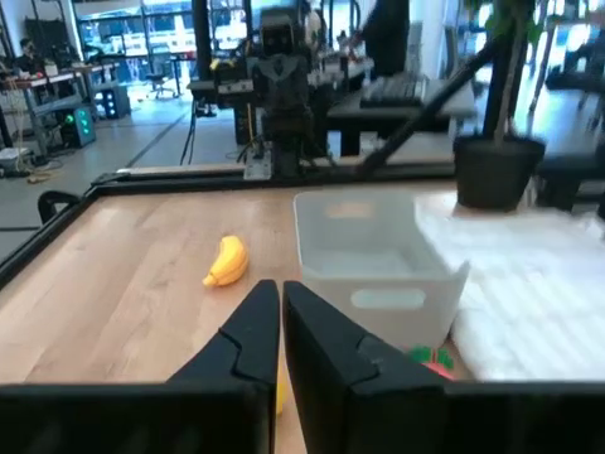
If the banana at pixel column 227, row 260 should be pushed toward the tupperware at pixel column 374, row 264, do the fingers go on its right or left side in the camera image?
left
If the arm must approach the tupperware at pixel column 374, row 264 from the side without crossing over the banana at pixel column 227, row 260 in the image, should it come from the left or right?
right
